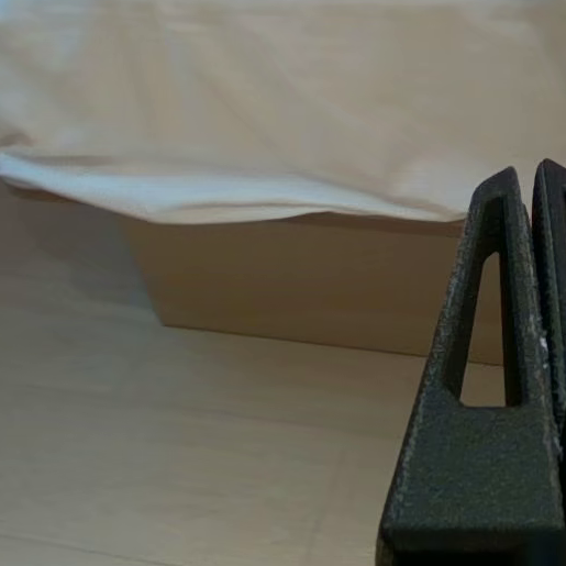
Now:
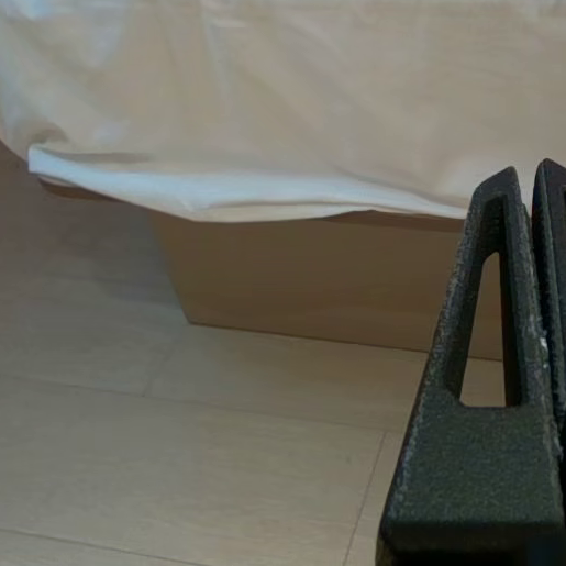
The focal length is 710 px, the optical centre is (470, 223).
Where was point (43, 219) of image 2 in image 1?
[21, 223]
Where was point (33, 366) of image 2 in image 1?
[6, 369]
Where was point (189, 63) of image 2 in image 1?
[148, 66]
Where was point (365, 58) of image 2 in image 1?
[318, 61]
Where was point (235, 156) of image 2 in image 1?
[196, 158]
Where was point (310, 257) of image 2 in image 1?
[277, 260]
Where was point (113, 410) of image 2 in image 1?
[83, 412]
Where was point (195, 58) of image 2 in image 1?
[153, 62]
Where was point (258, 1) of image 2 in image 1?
[213, 5]
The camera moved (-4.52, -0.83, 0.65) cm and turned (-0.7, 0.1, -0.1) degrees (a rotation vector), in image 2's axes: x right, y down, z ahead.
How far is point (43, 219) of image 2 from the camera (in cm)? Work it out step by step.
In image 1: (21, 223)
Lens distortion: too large to triangulate
Estimated depth: about 119.0 cm
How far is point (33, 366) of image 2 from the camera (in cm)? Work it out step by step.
In image 1: (6, 369)
Lens distortion: too large to triangulate
Estimated depth: about 97.9 cm
